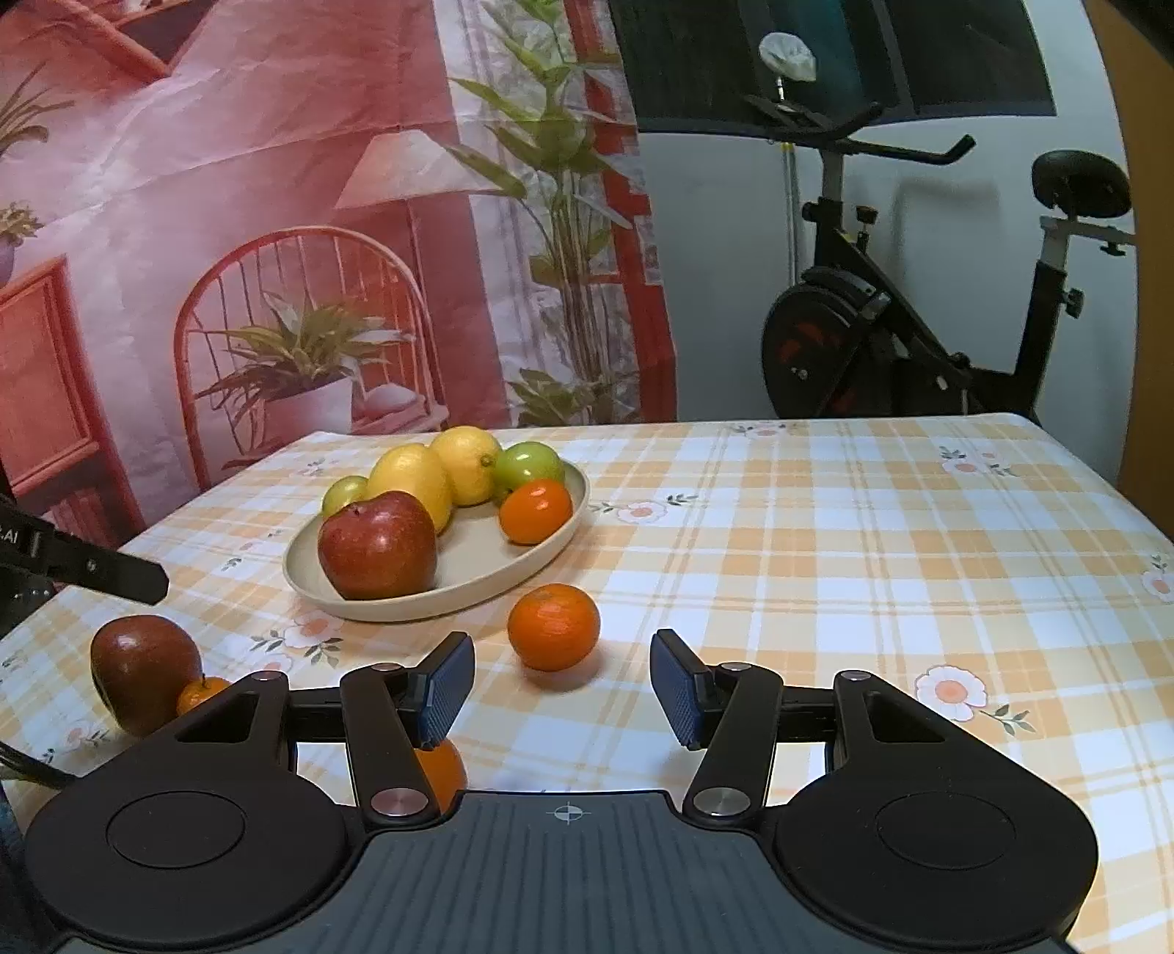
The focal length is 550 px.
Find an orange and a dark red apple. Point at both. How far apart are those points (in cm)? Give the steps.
Orange: at (552, 627), depth ~ 21.0 cm
Dark red apple: at (376, 548), depth ~ 24.4 cm
Offset in the image plane ~ 8.7 cm
Depth offset = 24.4 - 21.0 = 3.4 cm
Distance = sqrt(offset in the image plane**2 + depth offset**2) = sqrt(8.7**2 + 3.4**2) = 9.3 cm
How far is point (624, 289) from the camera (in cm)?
99.1
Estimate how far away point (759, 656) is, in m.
0.206
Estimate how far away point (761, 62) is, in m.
1.248
